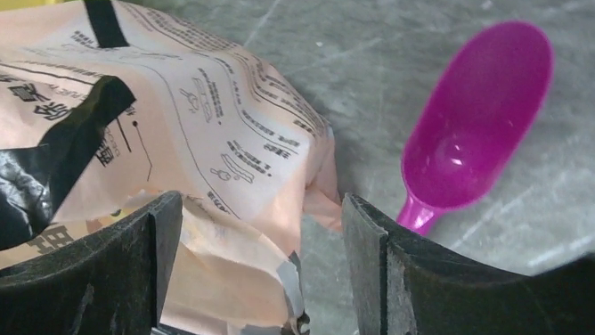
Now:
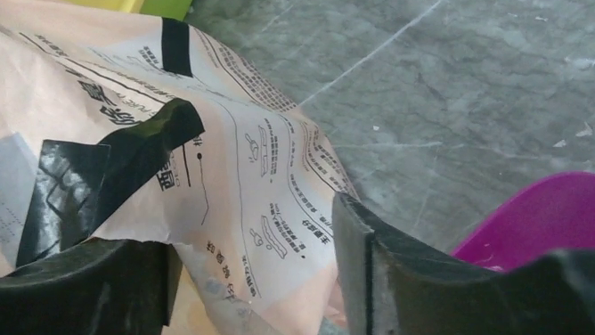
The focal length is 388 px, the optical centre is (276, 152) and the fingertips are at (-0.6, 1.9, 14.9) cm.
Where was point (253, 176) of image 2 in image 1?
[198, 124]
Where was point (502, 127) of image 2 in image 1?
[431, 6]
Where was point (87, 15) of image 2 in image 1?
[12, 18]
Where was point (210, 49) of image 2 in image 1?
[139, 16]
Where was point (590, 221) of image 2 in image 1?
[518, 64]
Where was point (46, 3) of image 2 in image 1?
out of view
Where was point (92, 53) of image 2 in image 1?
[24, 51]
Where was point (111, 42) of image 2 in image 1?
[42, 36]
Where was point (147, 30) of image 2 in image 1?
[73, 16]
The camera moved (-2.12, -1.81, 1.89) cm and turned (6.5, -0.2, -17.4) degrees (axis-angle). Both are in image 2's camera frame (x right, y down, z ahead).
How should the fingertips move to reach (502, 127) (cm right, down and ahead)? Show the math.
Same point in image 1: (431, 6)
Lens distortion: small
With the camera's turn undone = (431, 6) rotated by (-6.5, 0.2, 17.4) degrees = (457, 105)
Shift in x = 457 - 502 = -45 px
Pixels from centre = 457 - 276 = 181 px
Depth = (focal length * move right - pixels from centre * move ahead) / shift = (388 * (-2.12) - 181 * 1.89) / (-45) = (-822.56 - 342.09) / (-45) = -1164.65 / (-45) = 25.9 cm
Right of the camera ≈ 15.3 cm
Down from the camera ≈ -1.6 cm
Offset = (right, down, depth) - fingertips = (15.3, -1.6, 25.9) - (-0.6, 1.9, 14.9) = (15.9, -3.5, 11.0) cm
Between the fingers? no
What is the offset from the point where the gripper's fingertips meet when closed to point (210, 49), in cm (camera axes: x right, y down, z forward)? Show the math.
Same point in image 1: (139, 16)
Lens distortion: small
With the camera's turn undone = (139, 16) rotated by (-6.5, 0.2, 17.4) degrees = (184, 31)
Shift in x = 184 - 210 = -26 px
Pixels from centre = 184 - 276 = -92 px
Depth = (focal length * move right - pixels from centre * move ahead) / shift = (388 * (-2.12) - (-92) * 1.89) / (-26) = (-822.56 - (-173.88)) / (-26) = -648.68 / (-26) = 24.9 cm
Right of the camera = (x - centre x) * depth / focal length = (210 - 276) * 24.9 / 388 = -4.2 cm
Down from the camera = (y - centre y) * depth / focal length = (49 - 152) * 24.9 / 388 = -6.6 cm
Offset = (right, down, depth) - fingertips = (-4.2, -6.6, 24.9) - (-0.6, 1.9, 14.9) = (-3.6, -8.5, 10.0) cm
Between the fingers? no
